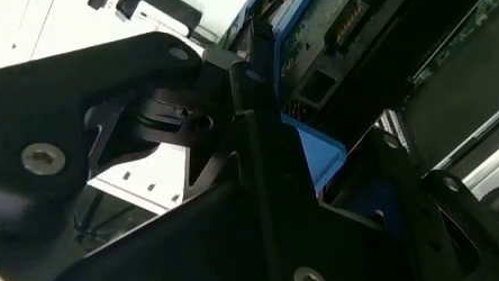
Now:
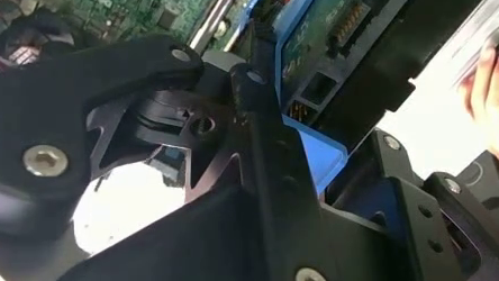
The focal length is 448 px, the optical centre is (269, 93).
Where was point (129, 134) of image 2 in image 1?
on the gripper
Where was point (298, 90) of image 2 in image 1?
moved
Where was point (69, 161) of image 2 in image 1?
on the gripper
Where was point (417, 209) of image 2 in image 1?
on the gripper
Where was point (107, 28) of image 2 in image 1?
hidden
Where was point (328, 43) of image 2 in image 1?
moved
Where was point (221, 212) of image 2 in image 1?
on the gripper
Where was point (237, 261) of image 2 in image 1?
on the gripper
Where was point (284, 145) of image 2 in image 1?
on the gripper
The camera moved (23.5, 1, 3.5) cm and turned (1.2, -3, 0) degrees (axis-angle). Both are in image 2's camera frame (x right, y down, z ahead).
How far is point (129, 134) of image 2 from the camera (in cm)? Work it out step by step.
Match in image 1: it moves with the camera, so can't triangulate
Estimated depth ≈ 10.2 cm
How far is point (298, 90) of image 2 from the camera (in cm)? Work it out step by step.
Match in image 1: it moved, so can't triangulate
Estimated depth ≈ 12.3 cm
